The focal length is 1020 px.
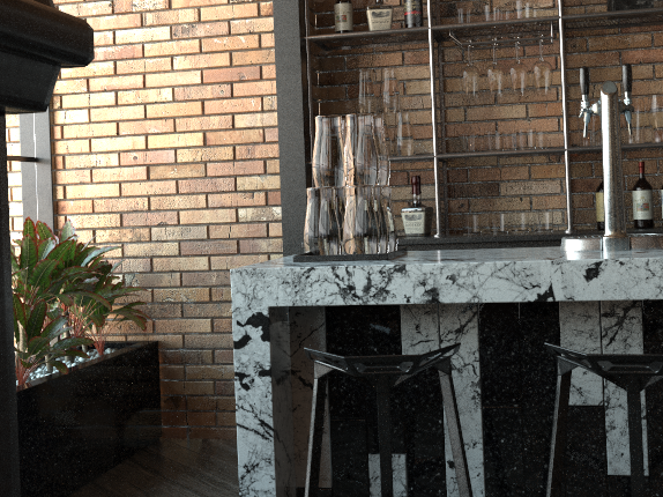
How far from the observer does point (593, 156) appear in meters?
4.75

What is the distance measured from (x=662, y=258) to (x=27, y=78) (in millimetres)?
2272

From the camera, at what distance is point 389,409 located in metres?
2.58

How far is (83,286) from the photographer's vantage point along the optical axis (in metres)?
4.19

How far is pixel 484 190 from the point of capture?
16.0ft

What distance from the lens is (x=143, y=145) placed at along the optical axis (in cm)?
478

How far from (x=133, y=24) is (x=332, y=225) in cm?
231

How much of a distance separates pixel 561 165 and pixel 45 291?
94.1 inches

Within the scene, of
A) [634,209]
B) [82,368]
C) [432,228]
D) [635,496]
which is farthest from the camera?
[432,228]

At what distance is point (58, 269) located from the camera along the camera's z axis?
416 centimetres

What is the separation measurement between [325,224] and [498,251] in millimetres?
546

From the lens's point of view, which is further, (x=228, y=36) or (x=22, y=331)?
(x=228, y=36)

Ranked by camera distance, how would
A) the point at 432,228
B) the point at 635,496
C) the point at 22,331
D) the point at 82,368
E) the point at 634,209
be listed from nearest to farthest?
the point at 635,496, the point at 22,331, the point at 82,368, the point at 634,209, the point at 432,228

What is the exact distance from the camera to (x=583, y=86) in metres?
2.95

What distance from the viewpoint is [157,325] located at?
4813mm

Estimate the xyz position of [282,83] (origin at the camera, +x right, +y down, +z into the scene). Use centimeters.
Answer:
(-22, -75, 462)

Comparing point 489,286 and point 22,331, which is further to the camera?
point 22,331

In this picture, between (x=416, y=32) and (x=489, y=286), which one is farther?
(x=416, y=32)

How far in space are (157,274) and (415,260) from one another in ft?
7.55

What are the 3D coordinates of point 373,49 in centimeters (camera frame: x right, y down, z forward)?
(21, -97, 496)

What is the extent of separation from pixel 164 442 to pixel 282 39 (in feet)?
6.31

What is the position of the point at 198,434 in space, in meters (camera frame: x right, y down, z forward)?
(-0.62, 0.86, 4.79)

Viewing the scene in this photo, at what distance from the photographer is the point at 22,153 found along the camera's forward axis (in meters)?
4.75
